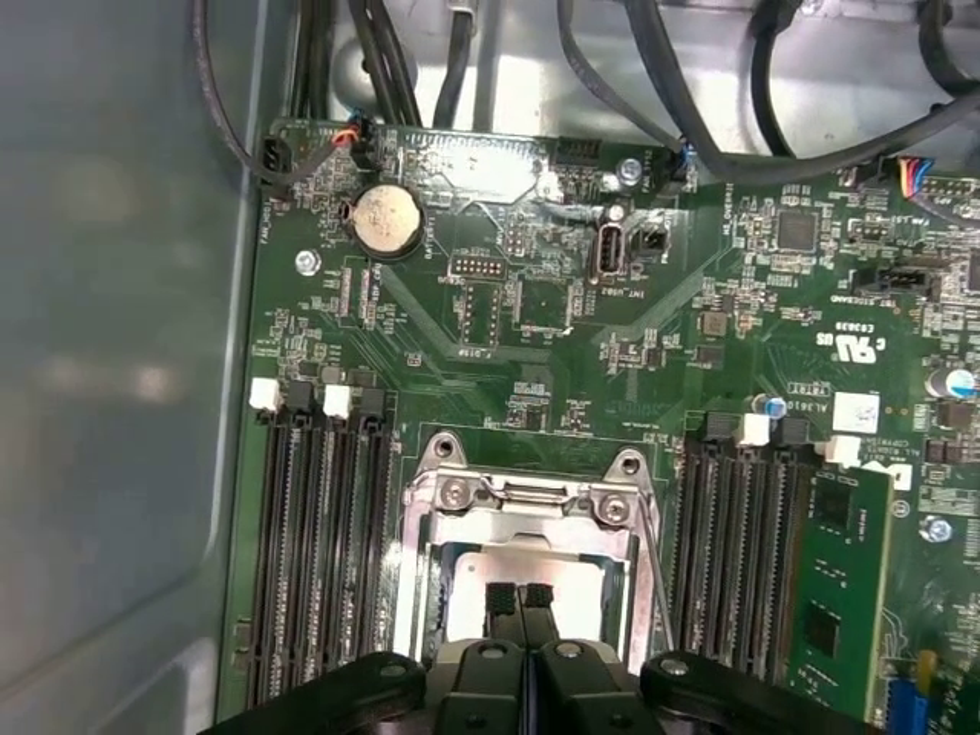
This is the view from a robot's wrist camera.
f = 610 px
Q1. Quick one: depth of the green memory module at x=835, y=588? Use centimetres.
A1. Looks like 15.9 centimetres.

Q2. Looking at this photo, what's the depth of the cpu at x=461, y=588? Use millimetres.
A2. It's about 174 millimetres away.

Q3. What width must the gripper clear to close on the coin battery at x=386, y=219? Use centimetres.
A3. Maybe 2.1 centimetres.

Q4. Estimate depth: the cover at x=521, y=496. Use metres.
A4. I'd estimate 0.176 metres.

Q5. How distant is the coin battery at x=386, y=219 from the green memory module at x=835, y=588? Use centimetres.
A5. About 15.9 centimetres apart.

